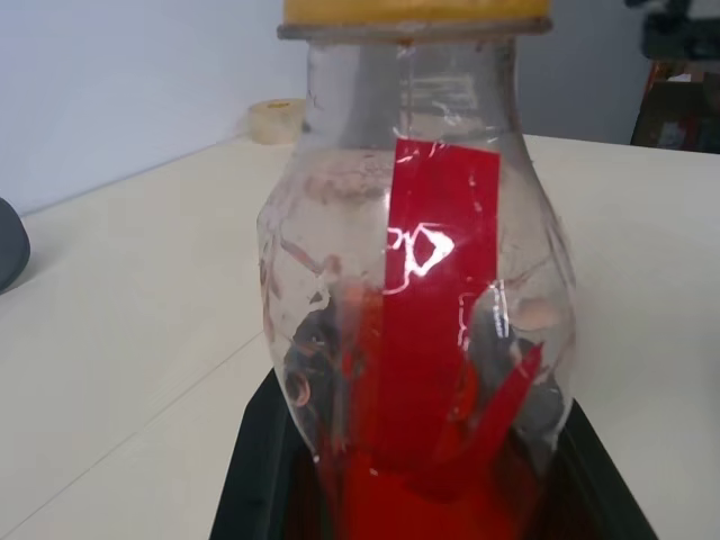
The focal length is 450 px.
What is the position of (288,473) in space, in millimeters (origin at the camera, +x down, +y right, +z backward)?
(27, -9, -59)

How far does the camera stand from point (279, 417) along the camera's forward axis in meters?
0.07

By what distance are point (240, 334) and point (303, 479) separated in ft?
0.89

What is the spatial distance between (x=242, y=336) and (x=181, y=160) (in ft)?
1.51

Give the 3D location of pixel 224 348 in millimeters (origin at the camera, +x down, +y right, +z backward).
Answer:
(54, -94, -311)

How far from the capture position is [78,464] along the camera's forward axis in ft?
0.80

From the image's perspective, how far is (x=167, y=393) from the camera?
0.920 ft

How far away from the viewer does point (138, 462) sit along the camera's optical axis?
0.24m

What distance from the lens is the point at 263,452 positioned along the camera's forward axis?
0.06 m

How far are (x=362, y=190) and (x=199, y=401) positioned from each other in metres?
0.23

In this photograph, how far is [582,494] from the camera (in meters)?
0.06

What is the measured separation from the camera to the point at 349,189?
84 mm

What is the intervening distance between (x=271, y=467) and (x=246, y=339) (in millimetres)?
266

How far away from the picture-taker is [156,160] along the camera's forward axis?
680 mm

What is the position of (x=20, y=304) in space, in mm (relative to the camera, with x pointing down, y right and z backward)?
(28, -290, -378)

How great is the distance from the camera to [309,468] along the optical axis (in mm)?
62
